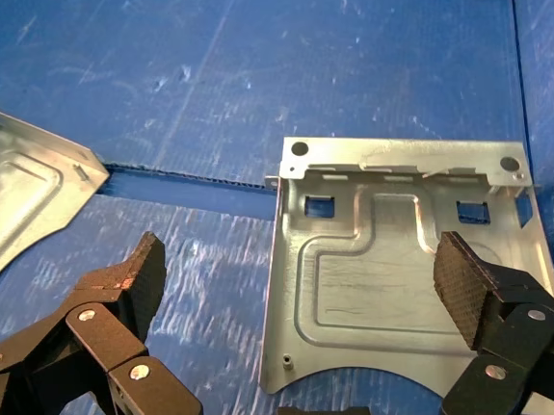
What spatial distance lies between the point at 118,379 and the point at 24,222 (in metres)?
0.175

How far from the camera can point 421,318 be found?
17.7 centimetres

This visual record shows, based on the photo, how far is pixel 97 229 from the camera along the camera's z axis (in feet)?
0.698

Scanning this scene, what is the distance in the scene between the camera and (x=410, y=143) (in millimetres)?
197

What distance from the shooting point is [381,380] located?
6.51 inches

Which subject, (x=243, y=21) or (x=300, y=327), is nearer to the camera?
(x=300, y=327)

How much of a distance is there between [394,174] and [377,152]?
1.4 cm

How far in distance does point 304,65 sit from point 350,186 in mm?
103

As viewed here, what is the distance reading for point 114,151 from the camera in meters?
0.241

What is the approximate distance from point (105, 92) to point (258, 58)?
0.333 feet

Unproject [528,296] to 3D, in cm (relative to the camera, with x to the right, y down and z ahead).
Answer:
(6.5, 2.3, 10.9)

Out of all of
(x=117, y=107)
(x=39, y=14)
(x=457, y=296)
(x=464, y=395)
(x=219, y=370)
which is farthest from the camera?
(x=39, y=14)

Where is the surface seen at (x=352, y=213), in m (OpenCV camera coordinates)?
(0.036, 0.003, 0.204)

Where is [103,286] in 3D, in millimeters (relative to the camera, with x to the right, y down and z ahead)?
(-47, 22, 113)

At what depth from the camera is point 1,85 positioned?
28.2 centimetres

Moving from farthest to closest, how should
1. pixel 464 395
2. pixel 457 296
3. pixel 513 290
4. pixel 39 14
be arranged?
1. pixel 39 14
2. pixel 457 296
3. pixel 513 290
4. pixel 464 395

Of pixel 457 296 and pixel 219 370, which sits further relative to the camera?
pixel 219 370

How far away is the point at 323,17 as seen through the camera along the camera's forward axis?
300 millimetres

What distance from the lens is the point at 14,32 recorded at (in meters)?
0.314

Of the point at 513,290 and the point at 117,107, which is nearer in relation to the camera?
the point at 513,290

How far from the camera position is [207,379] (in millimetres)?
170

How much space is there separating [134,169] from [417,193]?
151 mm

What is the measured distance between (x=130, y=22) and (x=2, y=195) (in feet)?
0.523
